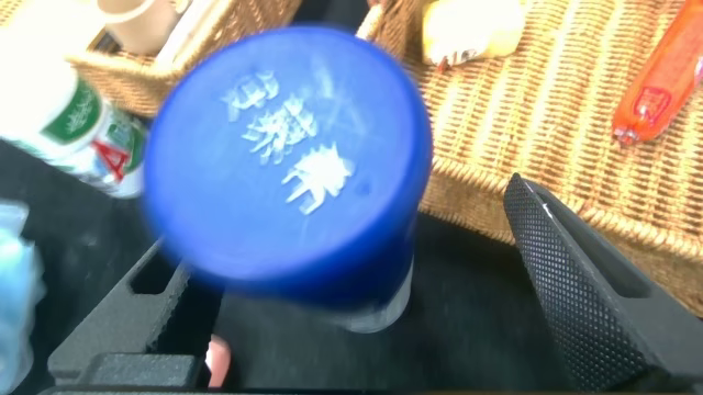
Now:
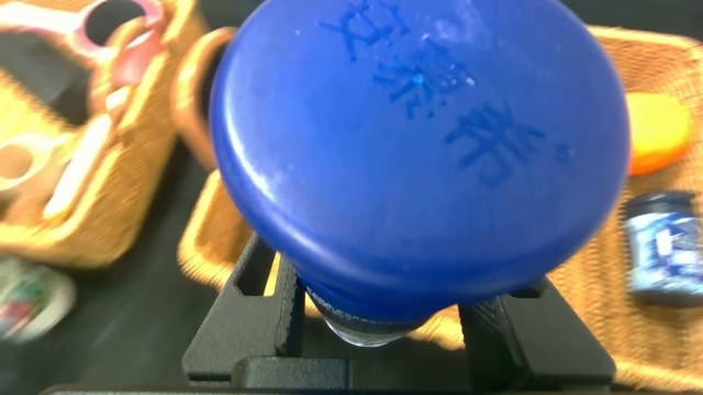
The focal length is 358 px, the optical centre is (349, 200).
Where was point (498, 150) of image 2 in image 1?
moved
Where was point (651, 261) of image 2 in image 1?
out of view
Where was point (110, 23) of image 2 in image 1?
out of view
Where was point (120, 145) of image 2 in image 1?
out of view
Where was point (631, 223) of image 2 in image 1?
out of view
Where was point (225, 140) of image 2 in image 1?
moved
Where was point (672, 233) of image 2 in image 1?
out of view
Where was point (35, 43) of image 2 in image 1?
out of view
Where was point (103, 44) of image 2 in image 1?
out of view
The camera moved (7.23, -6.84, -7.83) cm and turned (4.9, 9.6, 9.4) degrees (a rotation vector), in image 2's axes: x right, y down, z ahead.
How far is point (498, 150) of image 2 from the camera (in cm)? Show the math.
Match in image 1: it moved, so can't triangulate
Depth by eye ~ 5.7 cm
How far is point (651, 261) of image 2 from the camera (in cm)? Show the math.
Match in image 1: out of view, so can't triangulate
Depth by eye ~ 26.2 cm
